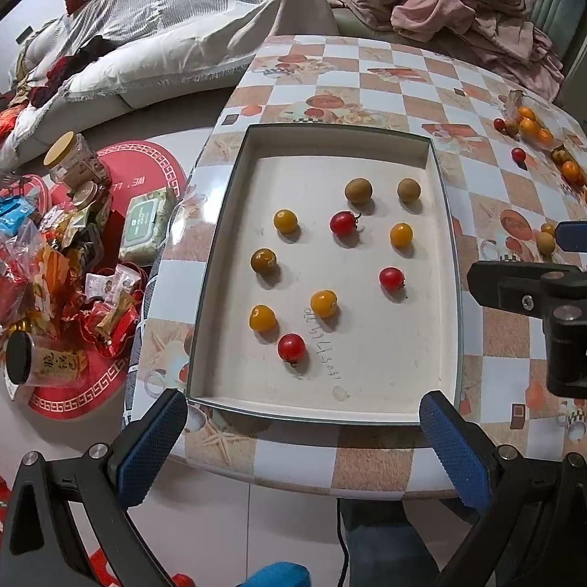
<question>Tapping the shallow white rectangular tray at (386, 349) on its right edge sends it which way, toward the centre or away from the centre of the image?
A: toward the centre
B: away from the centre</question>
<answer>A</answer>
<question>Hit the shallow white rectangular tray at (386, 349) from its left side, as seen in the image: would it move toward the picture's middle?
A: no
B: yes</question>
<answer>A</answer>
